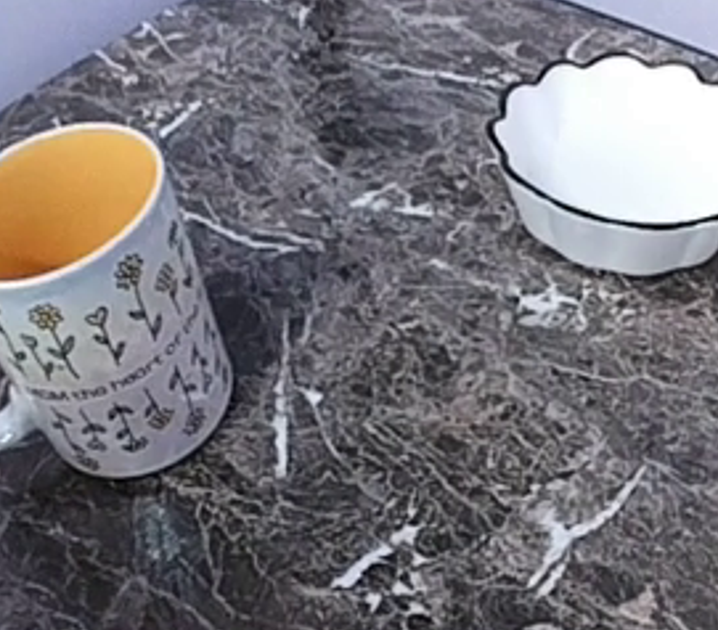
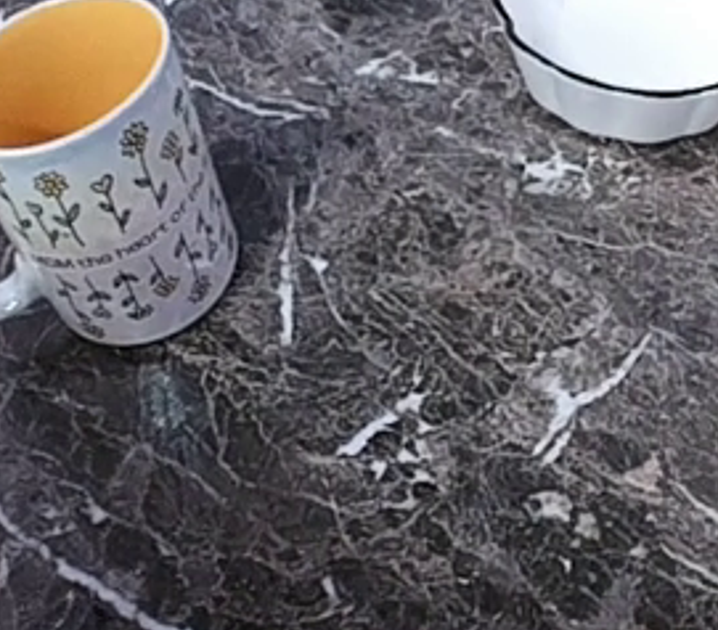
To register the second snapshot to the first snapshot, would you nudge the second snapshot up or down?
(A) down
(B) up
A
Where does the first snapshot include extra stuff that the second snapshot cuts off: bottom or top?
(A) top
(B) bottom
A
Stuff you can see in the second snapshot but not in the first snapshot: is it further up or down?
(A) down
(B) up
A
